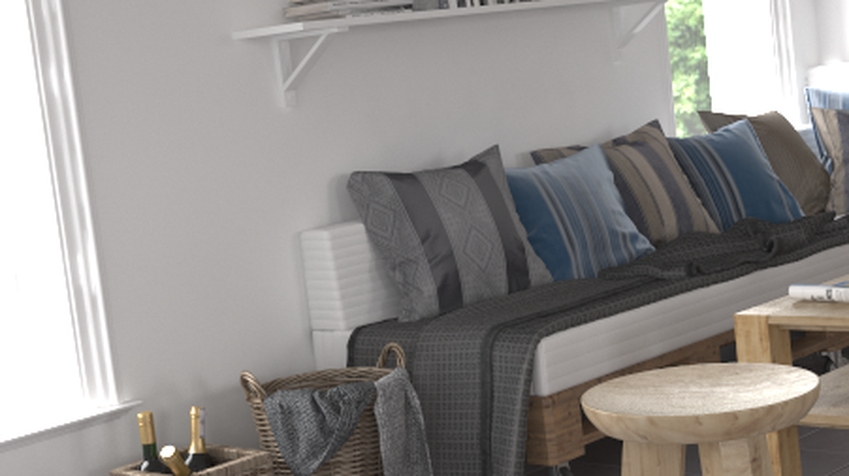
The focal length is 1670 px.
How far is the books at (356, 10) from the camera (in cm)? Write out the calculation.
Edge pixels: (285, 13), (412, 3)
True size ~ 34.7 cm
Size in the image = sqrt((412 - 285)**2 + (13 - 3)**2) = 127 px
Distance from the camera = focal length * true size / size in the image = 1670 * 34.7 / 127 = 456.3 cm
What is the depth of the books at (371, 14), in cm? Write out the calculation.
Edge pixels: (300, 20), (410, 7)
True size ~ 30.4 cm
Size in the image = sqrt((410 - 300)**2 + (20 - 7)**2) = 111 px
Distance from the camera = focal length * true size / size in the image = 1670 * 30.4 / 111 = 457.4 cm
